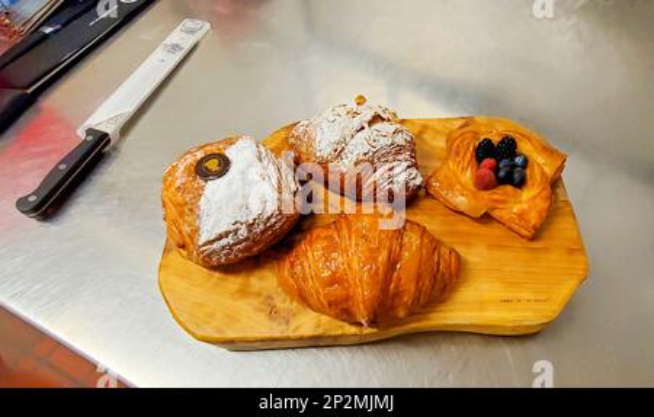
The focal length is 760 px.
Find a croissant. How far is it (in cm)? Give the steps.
Pixel: (368, 269)
Opposite edges: (278, 272), (459, 268)
Apparent size = √((459 − 278)² + (272 − 268)²) = 181 px
Actual size ≈ 15.6 cm
Depth = focal length × actual size / apparent size = 760 × 15.6 / 181 = 65.5 cm
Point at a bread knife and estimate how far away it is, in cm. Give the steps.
Pixel: (112, 119)
Opposite edges: (26, 215), (199, 21)
Apparent size = √((199 − 26)² + (215 − 21)²) = 260 px
Actual size ≈ 29.6 cm
Depth = focal length × actual size / apparent size = 760 × 29.6 / 260 = 86.5 cm
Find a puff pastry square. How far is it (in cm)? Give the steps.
Pixel: (505, 196)
Opposite edges: (443, 162), (552, 192)
Apparent size = √((552 − 443)² + (192 − 162)²) = 113 px
Actual size ≈ 10.7 cm
Depth = focal length × actual size / apparent size = 760 × 10.7 / 113 = 72.0 cm
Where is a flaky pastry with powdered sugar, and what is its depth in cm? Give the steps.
Pixel: (228, 201)
Opposite edges: (166, 223), (294, 179)
Apparent size = √((294 − 166)² + (223 − 179)²) = 135 px
Actual size ≈ 12.0 cm
Depth = focal length × actual size / apparent size = 760 × 12.0 / 135 = 67.6 cm
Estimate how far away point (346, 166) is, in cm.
71.6
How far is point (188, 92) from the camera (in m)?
0.934
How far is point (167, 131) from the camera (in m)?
0.891
